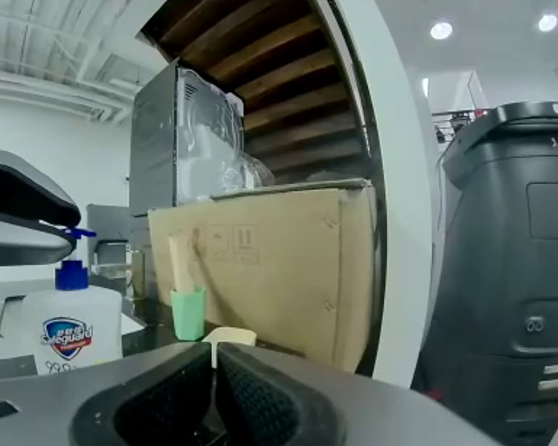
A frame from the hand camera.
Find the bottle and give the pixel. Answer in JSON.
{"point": [68, 332]}
